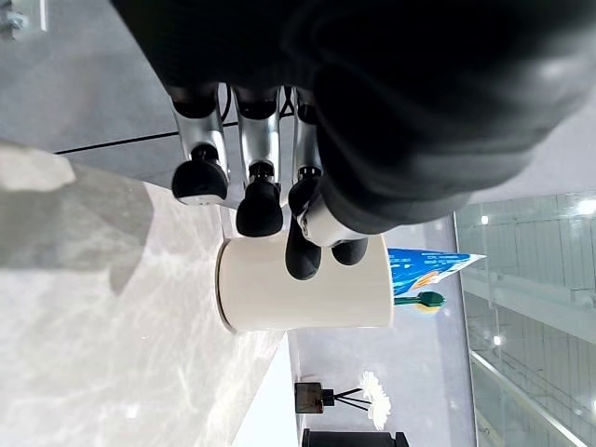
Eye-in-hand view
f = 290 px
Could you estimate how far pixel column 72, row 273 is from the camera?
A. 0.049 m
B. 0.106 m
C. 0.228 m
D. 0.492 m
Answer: B.
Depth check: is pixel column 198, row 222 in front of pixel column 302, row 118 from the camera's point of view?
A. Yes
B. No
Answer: B.
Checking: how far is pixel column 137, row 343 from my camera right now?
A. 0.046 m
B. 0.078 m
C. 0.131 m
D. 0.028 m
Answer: C.
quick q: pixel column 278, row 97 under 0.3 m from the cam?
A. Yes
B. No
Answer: A.
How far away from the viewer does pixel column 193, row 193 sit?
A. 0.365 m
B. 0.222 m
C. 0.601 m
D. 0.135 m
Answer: D.
